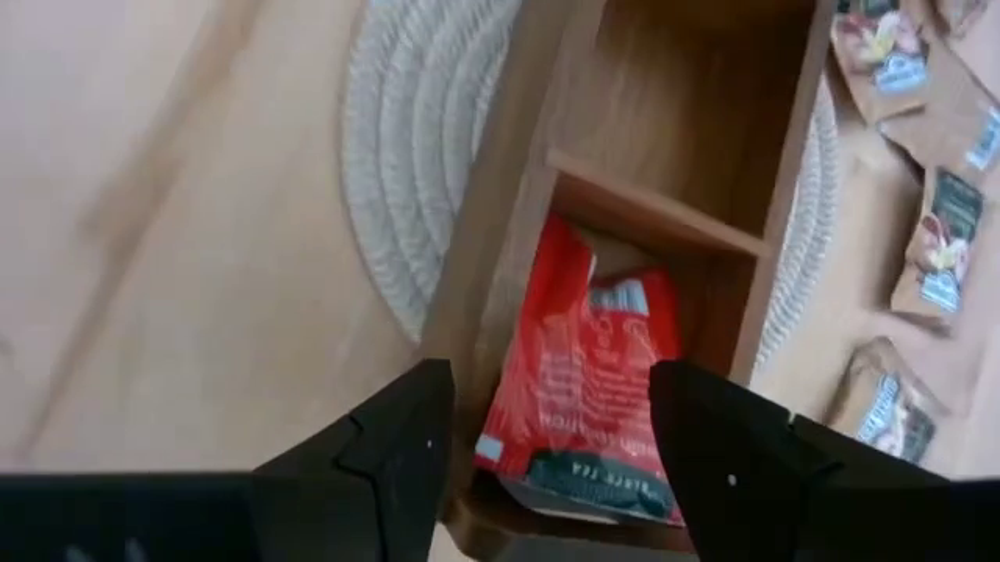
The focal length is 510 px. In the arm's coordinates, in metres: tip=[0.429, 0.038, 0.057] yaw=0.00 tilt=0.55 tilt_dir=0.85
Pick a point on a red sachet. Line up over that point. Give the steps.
Red sachet: at (586, 375)
Spot straight below the gripper: (530, 363)
Error right in the picture ≈ 0.015 m
Error up in the picture ≈ -0.003 m
Picture right, in the arm's axes = (cos(yaw), sin(yaw)) = (cos(0.00), sin(0.00)) = (1.000, 0.000)
Picture up, in the arm's axes = (-sin(yaw), cos(yaw)) = (0.000, 1.000)
Move = error right × picture right + error up × picture up = 0.015 × (1.000, 0.000) + (-0.003) × (0.000, 1.000) = (0.015, -0.003) m
New position = tip + move = (0.429, 0.038) + (0.015, -0.003) = (0.444, 0.035) m
Distance to move = √(0.015² + (-0.003)²) = 0.015 m
Lined up already (within 0.02 m)? 0.015 < 0.02, so yes
